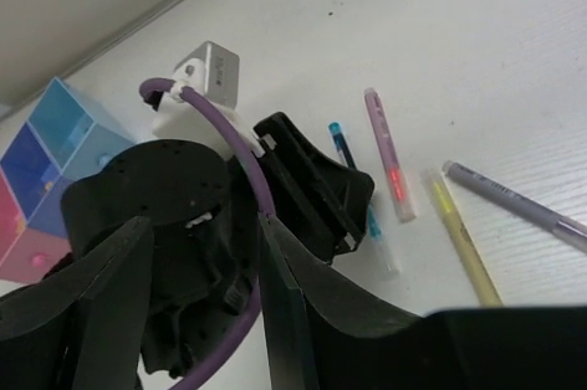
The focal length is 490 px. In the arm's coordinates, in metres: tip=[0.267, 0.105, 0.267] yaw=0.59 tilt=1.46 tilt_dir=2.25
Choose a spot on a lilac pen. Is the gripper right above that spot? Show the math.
Lilac pen: pixel (399, 195)
Where the gripper would land: (457, 348)
Gap right in the picture: about -0.011 m
Gap up in the picture: about 0.109 m
Picture right, in the arm's axes = (cos(yaw), sin(yaw)) = (cos(0.59), sin(0.59)) = (0.831, 0.556)
Picture up, in the arm's axes = (-sin(yaw), cos(yaw)) = (-0.556, 0.831)
Move = gap right * picture right + gap up * picture up = -0.011 * (0.831, 0.556) + 0.109 * (-0.556, 0.831) = (-0.070, 0.084) m
Target = tip + move = (0.267, 0.105) + (-0.070, 0.084) = (0.197, 0.189) m
Distance to move = sqrt((-0.070)^2 + 0.084^2) = 0.109 m
Lined up (within 0.02 m)? 0.109 >= 0.02, so no
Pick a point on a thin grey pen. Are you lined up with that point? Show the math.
Thin grey pen: pixel (562, 226)
Where the gripper would land: (457, 348)
Gap right in the picture: about 0.079 m
Gap up in the picture: about 0.058 m
Picture right, in the arm's axes = (cos(yaw), sin(yaw)) = (cos(0.59), sin(0.59)) = (0.831, 0.556)
Picture up, in the arm's axes = (-sin(yaw), cos(yaw)) = (-0.556, 0.831)
Move = gap right * picture right + gap up * picture up = 0.079 * (0.831, 0.556) + 0.058 * (-0.556, 0.831) = (0.033, 0.092) m
Target = tip + move = (0.267, 0.105) + (0.033, 0.092) = (0.300, 0.197) m
Distance to move = sqrt(0.033^2 + 0.092^2) = 0.098 m
Lined up (within 0.02 m)? 0.098 >= 0.02, so no
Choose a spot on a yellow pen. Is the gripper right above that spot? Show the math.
Yellow pen: pixel (447, 208)
Where the gripper would land: (457, 348)
Gap right in the picture: about 0.018 m (measured in the arm's xy plane; from this camera angle, the point appears left of the landing spot)
Gap up in the picture: about 0.089 m
Picture right, in the arm's axes = (cos(yaw), sin(yaw)) = (cos(0.59), sin(0.59)) = (0.831, 0.556)
Picture up, in the arm's axes = (-sin(yaw), cos(yaw)) = (-0.556, 0.831)
Move = gap right * picture right + gap up * picture up = 0.018 * (0.831, 0.556) + 0.089 * (-0.556, 0.831) = (-0.035, 0.084) m
Target = tip + move = (0.267, 0.105) + (-0.035, 0.084) = (0.232, 0.189) m
Distance to move = sqrt((-0.035)^2 + 0.084^2) = 0.091 m
Lined up (within 0.02 m)? 0.091 >= 0.02, so no
